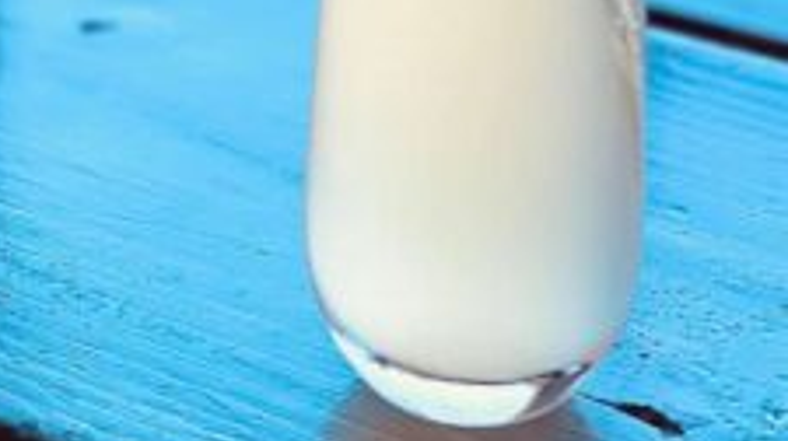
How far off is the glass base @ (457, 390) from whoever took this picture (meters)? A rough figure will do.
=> 0.90 meters, roughly.
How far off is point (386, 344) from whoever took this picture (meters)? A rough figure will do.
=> 0.90 meters, roughly.
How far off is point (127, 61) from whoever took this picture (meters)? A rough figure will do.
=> 1.06 meters, roughly.
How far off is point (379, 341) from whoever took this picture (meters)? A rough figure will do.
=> 0.90 meters, roughly.
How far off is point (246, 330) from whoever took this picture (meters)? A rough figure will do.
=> 0.94 meters, roughly.
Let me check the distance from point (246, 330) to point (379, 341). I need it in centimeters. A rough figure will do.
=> approx 5 centimeters
